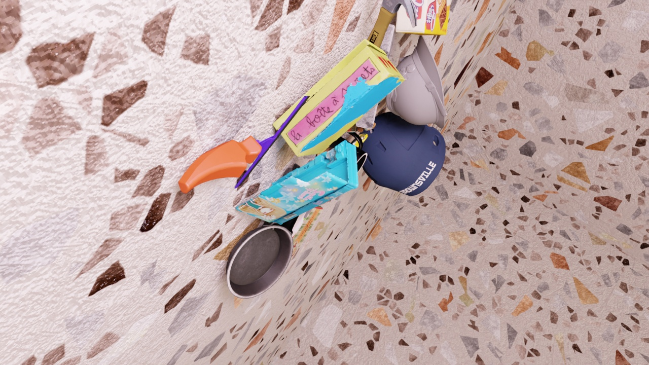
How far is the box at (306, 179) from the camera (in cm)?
87.7
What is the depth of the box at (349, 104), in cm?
82.9
